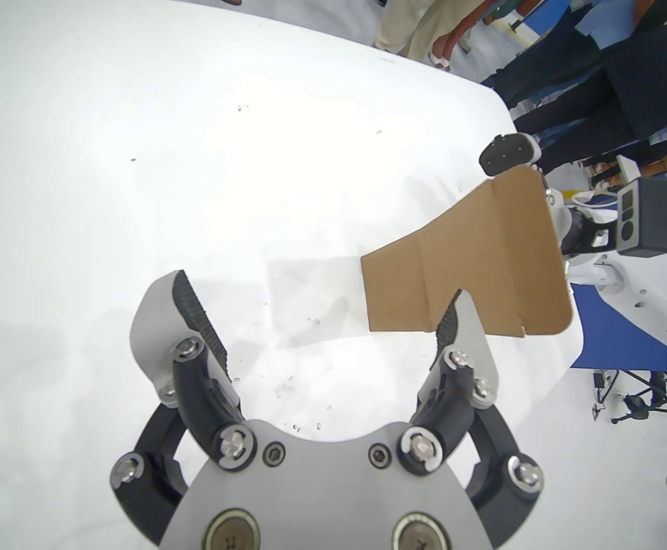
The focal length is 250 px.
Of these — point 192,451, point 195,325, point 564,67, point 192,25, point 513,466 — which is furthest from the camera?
point 564,67

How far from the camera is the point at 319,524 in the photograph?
48 mm

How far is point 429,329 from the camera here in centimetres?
19.9

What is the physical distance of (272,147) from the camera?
250 millimetres

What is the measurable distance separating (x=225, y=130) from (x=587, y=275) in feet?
1.573

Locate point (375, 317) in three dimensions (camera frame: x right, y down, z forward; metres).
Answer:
(0.052, 0.037, 0.255)

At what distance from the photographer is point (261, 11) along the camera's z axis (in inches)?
45.42

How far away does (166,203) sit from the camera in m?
0.197

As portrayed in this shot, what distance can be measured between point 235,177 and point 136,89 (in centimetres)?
11.0

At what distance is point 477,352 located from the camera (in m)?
0.088

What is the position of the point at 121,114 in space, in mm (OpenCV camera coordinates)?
(-168, -138, 192)

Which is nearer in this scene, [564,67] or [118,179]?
[118,179]

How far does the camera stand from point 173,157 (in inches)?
8.10

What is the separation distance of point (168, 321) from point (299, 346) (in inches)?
6.09

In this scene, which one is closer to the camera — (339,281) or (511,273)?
(511,273)

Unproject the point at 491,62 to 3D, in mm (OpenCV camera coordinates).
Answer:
(1693, -2223, 2338)

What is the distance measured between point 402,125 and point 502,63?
3.508 m

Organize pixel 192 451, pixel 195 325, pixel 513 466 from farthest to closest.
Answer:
pixel 192 451 > pixel 195 325 > pixel 513 466

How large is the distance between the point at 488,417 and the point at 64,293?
244 mm

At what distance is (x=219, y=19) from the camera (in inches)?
9.81

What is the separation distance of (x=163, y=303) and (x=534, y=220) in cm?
17.8

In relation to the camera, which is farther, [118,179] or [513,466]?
[118,179]

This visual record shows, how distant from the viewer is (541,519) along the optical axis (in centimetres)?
158.3
